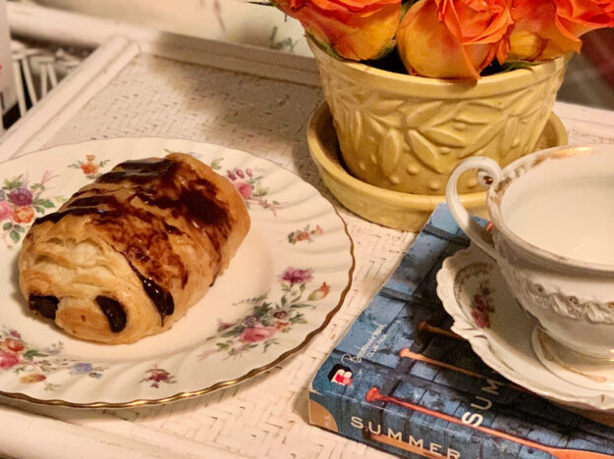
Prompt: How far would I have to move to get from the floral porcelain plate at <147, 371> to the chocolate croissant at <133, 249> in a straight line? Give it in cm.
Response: 6.5

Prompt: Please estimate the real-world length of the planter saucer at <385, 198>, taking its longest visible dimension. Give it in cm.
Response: 14.6

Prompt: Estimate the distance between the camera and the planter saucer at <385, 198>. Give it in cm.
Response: 92.7

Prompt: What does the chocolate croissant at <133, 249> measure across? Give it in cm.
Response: 8.8

